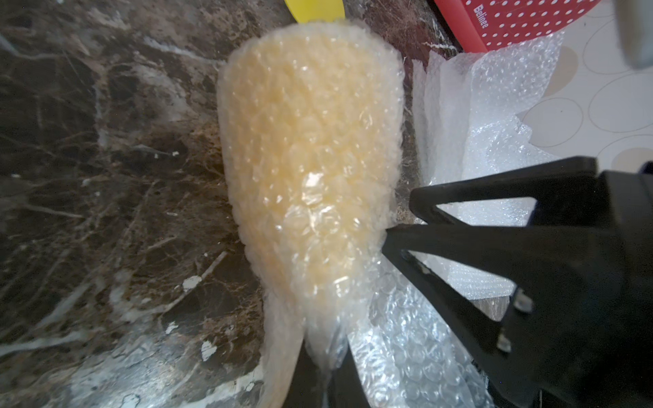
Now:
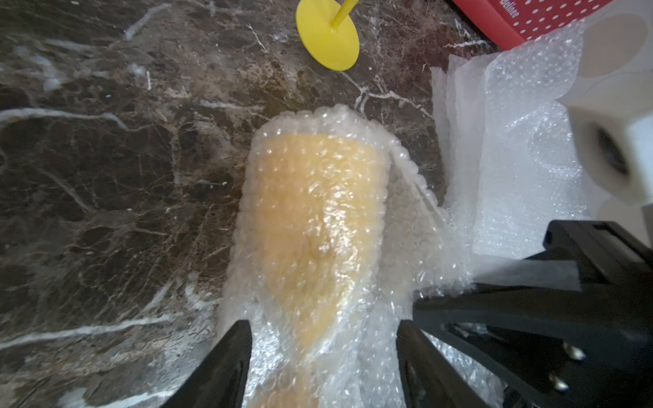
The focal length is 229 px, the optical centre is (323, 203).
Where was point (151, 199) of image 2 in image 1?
[57, 164]
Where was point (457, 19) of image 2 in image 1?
[434, 20]
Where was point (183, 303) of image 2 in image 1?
[105, 314]
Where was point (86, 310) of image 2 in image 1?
out of view
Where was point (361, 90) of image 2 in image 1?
hidden
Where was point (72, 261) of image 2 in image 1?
out of view
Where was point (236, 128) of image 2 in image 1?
[195, 84]
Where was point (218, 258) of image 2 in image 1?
[162, 252]
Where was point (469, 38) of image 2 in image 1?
[443, 41]
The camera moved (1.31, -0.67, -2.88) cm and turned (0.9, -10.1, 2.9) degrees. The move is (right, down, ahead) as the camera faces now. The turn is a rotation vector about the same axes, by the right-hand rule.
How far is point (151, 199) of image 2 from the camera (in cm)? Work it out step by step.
In image 1: (57, 164)
Lens distortion: small
With the camera's turn undone = (57, 164) rotated by (-0.9, 10.1, -2.9) degrees = (136, 184)
Shift in x = 136 - 151 = -15 px
Pixels from centre = 136 - 323 = -187 px
Depth = (focal length * move right - pixels from centre * move ahead) / shift = (229 * 1.31 - (-187) * (-2.88)) / (-15) = (299.99 - 538.56) / (-15) = -238.57 / (-15) = 15.9 cm
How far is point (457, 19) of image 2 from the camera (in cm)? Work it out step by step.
In image 1: (434, 20)
Lens distortion: small, but non-square pixels can throw off triangulation
Depth ~ 36.7 cm
